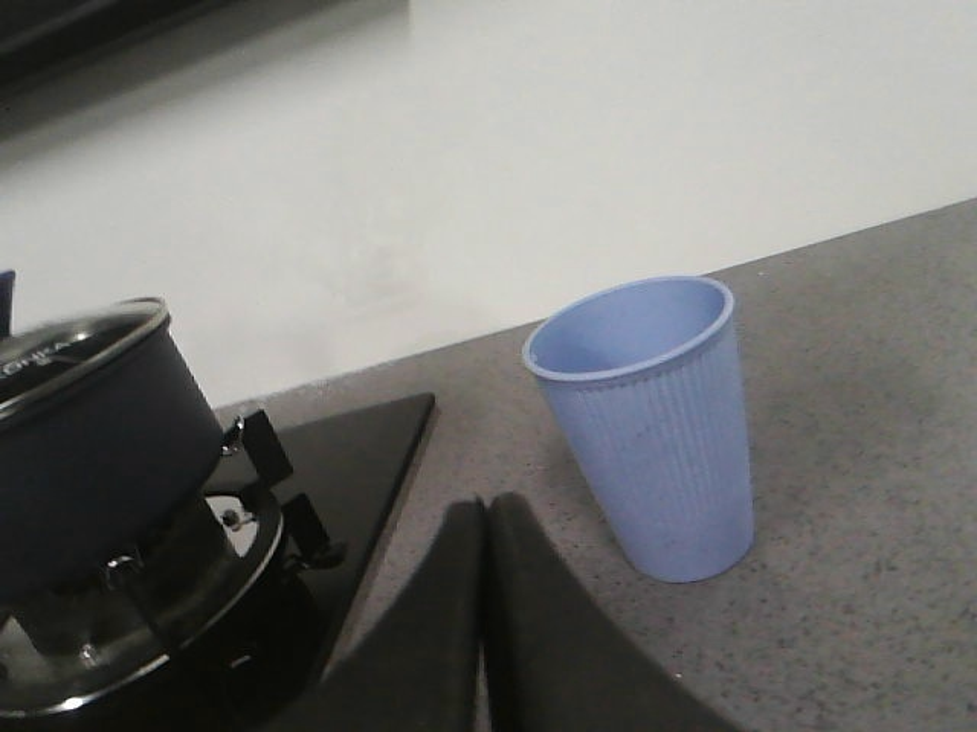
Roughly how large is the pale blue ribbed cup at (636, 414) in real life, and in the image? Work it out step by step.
Real size ≈ 12.2 cm
Edge pixels: (624, 286), (653, 577)
Size in the image = √((653 − 624)² + (577 − 286)²) = 292 px
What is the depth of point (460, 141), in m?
0.56
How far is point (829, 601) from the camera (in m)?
0.27
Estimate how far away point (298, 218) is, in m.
0.59
